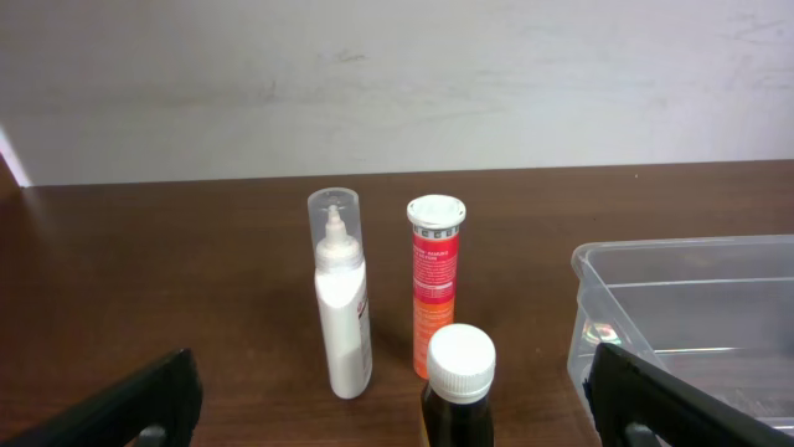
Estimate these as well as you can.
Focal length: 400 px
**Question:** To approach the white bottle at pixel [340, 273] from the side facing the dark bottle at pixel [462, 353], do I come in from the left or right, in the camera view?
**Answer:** Right.

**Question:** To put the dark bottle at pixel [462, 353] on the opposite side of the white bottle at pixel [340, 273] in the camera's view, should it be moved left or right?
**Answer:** Left.

